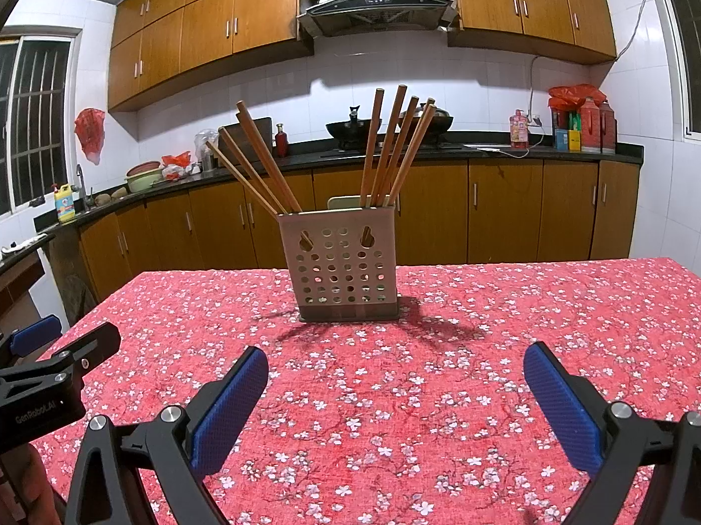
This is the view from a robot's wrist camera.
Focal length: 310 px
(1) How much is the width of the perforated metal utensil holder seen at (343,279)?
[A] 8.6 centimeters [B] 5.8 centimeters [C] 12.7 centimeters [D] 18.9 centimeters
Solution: C
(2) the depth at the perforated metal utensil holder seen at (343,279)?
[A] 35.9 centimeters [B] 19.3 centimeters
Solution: A
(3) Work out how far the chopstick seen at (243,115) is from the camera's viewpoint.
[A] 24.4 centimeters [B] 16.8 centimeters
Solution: A
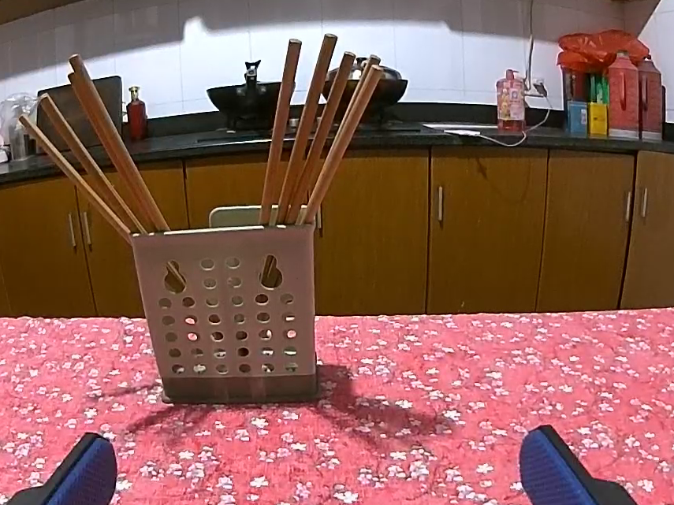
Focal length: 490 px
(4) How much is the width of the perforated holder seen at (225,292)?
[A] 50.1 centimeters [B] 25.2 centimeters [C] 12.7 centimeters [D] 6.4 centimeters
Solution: C
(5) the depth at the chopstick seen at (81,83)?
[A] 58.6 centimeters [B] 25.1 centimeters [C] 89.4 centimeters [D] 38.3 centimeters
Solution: B
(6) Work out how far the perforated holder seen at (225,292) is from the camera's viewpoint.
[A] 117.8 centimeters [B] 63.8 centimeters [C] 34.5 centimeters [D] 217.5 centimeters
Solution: C
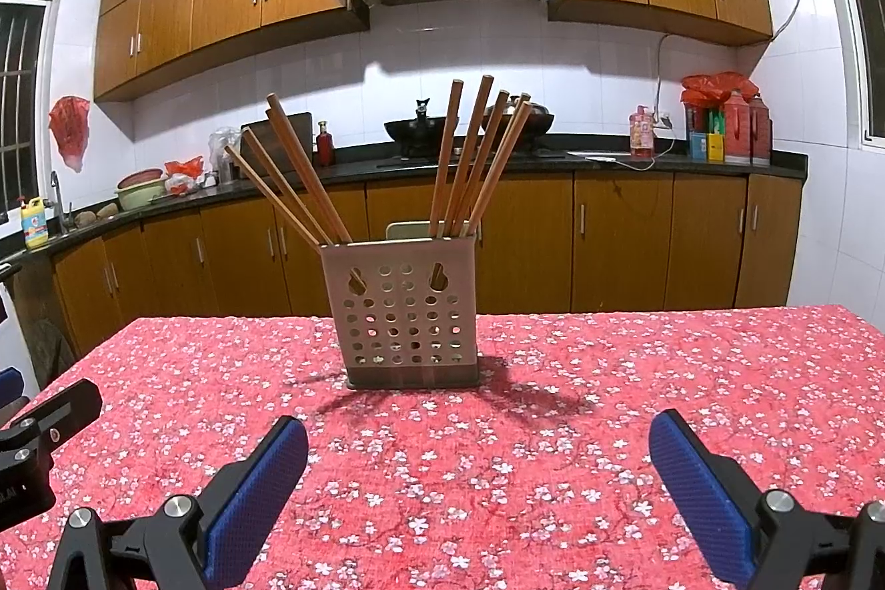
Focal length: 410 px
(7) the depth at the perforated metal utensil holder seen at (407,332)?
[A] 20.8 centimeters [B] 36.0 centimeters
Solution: B
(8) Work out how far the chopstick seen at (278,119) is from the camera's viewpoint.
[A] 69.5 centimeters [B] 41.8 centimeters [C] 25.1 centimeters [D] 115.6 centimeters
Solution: C
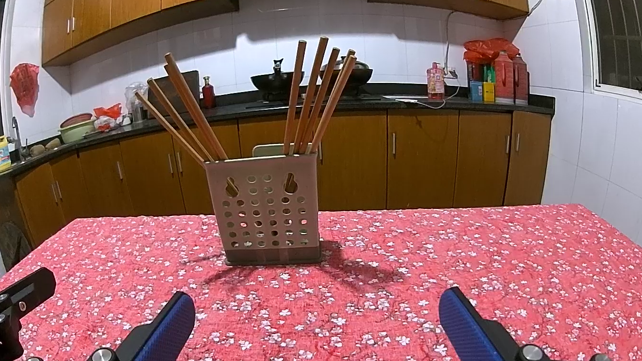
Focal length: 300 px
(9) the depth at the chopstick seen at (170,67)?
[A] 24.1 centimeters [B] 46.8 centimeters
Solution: A
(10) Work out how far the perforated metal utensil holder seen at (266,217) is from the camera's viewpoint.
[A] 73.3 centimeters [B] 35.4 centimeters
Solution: B
